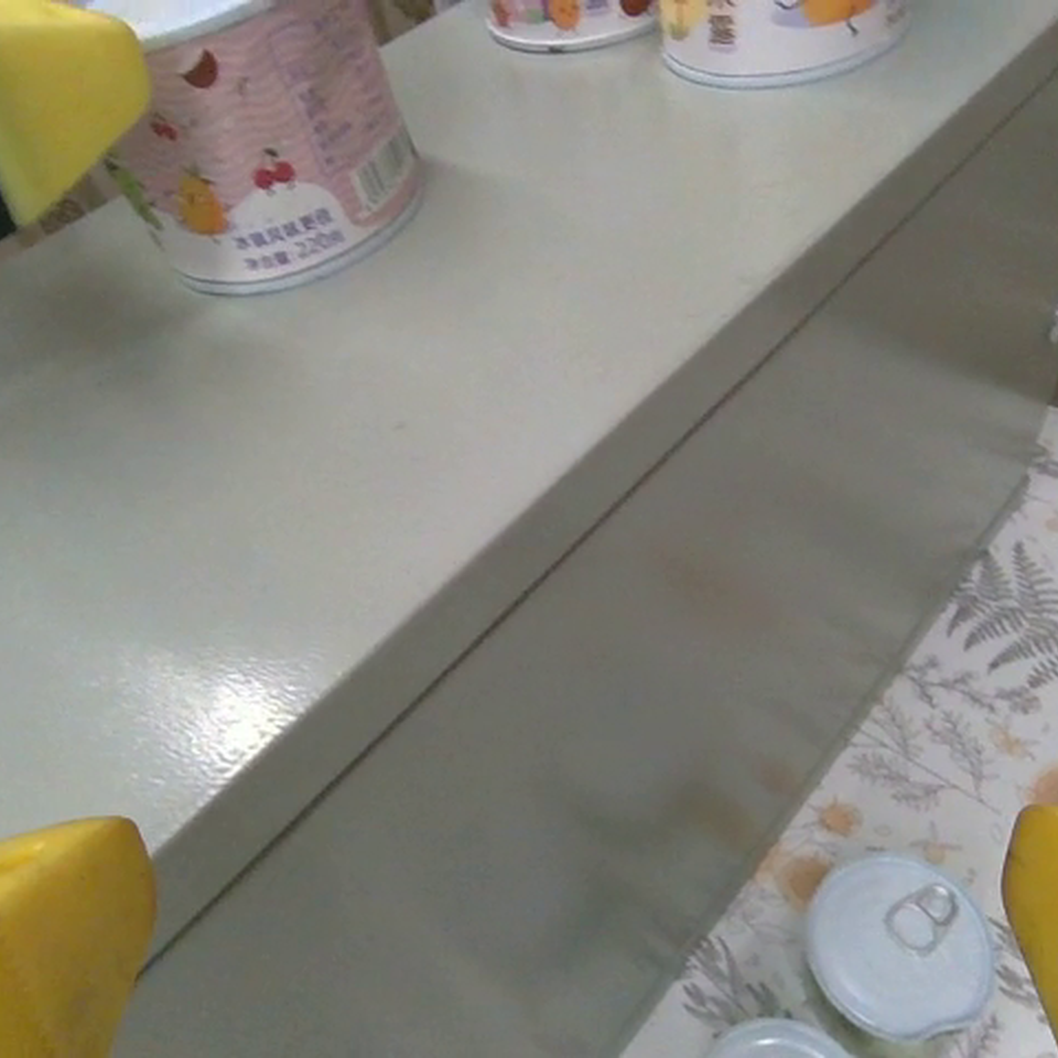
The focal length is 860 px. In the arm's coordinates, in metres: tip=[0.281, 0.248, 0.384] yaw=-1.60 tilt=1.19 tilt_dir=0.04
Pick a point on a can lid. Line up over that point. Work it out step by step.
Can lid: at (898, 935)
Going straight down, the gripper lands at: (605, 917)
Offset right in the image ≈ 0.086 m
Offset up in the image ≈ 0.079 m (measured parallel to the ground, though from here the point appears below the landing spot)
Image right, in the arm's axes = (cos(yaw), sin(yaw)) = (cos(-1.60), sin(-1.60)) = (-0.029, -1.000)
Image up, in the arm's axes = (-sin(yaw), cos(yaw)) = (1.000, -0.029)
Move = offset right × image right + offset up × image up = 0.086 × (-0.029, -1.000) + 0.079 × (1.000, -0.029) = (0.077, -0.088) m
New position = tip + move = (0.281, 0.248) + (0.077, -0.088) = (0.358, 0.160) m
Length of the move = √(0.077² + (-0.088)²) = 0.117 m
Lined up already (within 0.02 m)? 0.117 ≥ 0.02, so no
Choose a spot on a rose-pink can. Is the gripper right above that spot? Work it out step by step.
Rose-pink can: at (270, 166)
Going straight down, the gripper lands at: (605, 917)
Offset right in the image ≈ -0.068 m
Offset up in the image ≈ 0.162 m
Image right, in the arm's axes = (cos(yaw), sin(yaw)) = (cos(-1.60), sin(-1.60)) = (-0.029, -1.000)
Image up, in the arm's axes = (-sin(yaw), cos(yaw)) = (1.000, -0.029)
Move = offset right × image right + offset up × image up = -0.068 × (-0.029, -1.000) + 0.162 × (1.000, -0.029) = (0.164, 0.063) m
New position = tip + move = (0.281, 0.248) + (0.164, 0.063) = (0.445, 0.311) m
Length of the move = √(0.164² + 0.063²) = 0.176 m
Lined up (within 0.02 m)? 0.176 ≥ 0.02, so no
